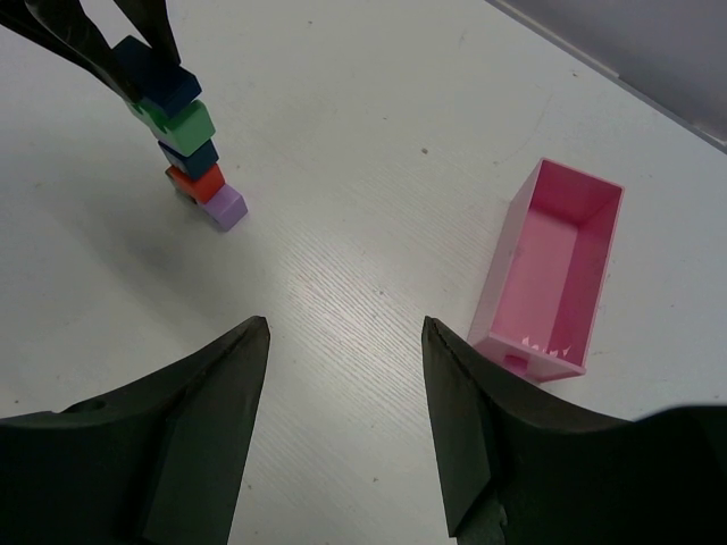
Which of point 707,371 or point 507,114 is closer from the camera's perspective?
point 707,371

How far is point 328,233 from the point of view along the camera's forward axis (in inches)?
16.52

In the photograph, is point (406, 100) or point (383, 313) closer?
point (383, 313)

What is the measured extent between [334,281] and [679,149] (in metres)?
0.396

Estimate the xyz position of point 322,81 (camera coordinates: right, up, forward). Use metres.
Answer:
(-0.045, 0.213, 0.476)

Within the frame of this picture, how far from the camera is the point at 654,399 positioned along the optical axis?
0.385 metres

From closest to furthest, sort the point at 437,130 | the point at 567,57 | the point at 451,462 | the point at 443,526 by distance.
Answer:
the point at 451,462 < the point at 443,526 < the point at 437,130 < the point at 567,57

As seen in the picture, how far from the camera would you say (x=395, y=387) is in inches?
14.85

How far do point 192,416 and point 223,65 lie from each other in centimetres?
48.4

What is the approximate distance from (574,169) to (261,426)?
33.6 centimetres

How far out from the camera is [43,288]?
1.277 feet

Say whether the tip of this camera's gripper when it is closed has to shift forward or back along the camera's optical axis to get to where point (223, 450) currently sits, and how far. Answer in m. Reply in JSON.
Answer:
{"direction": "back", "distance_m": 0.045}

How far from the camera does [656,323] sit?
0.408m

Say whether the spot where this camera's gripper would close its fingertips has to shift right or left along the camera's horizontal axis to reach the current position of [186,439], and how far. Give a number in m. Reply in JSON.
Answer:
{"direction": "left", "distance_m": 0.027}

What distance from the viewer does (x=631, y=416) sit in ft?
1.243

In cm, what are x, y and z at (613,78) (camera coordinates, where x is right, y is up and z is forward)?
(29.1, 23.3, 51.2)

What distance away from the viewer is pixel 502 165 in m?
0.454

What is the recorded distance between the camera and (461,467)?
0.095 meters

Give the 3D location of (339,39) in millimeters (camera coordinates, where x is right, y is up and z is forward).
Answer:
(-28, 270, 496)

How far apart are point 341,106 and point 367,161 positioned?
73 mm

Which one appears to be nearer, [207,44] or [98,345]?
[98,345]

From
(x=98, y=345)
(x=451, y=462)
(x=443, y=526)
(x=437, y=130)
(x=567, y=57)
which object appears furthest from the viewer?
(x=567, y=57)

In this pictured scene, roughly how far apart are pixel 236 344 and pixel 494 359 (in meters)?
0.294

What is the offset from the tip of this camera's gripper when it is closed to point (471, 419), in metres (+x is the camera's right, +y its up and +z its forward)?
(0.027, -0.011, -0.063)

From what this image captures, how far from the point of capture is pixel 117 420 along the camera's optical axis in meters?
0.065

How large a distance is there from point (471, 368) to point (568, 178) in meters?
0.340

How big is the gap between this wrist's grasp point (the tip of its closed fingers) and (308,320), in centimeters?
24.7
